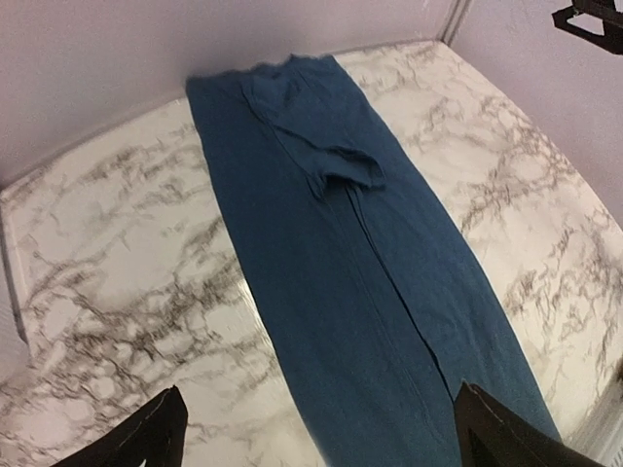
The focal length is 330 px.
### Tell me whether the point at (539,127) is closer to the camera than the point at (384,311). Answer in JSON.
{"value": false}

### Compute the depth of the point at (274,280) in camera coordinates. Measure in centimetres. Answer in JSON.
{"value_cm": 33.0}

### Depth of the point at (482,369) minus depth of the point at (409,446) in centimetres? Answer in JSON.
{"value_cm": 4.1}

### Does the point at (67,447) lie beyond 50 cm of the camera? Answer in JSON.
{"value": false}

### Now find how far the point at (539,127) is from the point at (409,446). Measure in centimetres. Answer in JSON.
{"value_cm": 62.3}

